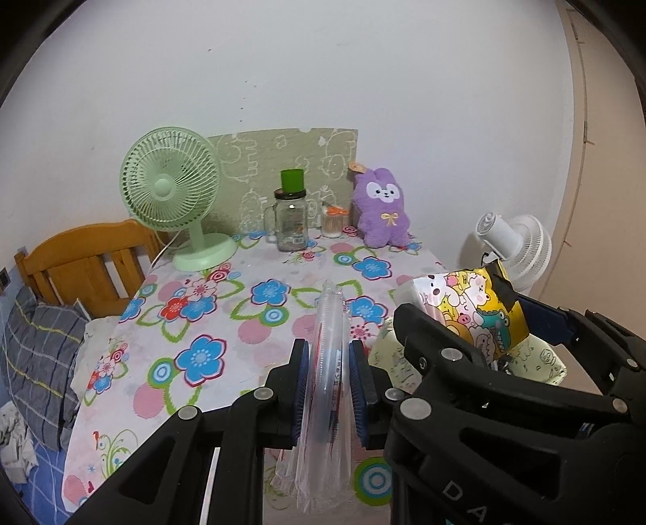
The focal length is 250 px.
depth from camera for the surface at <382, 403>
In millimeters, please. 68 mm
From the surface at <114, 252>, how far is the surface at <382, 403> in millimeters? 861 mm
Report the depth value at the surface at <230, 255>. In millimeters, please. 557 mm
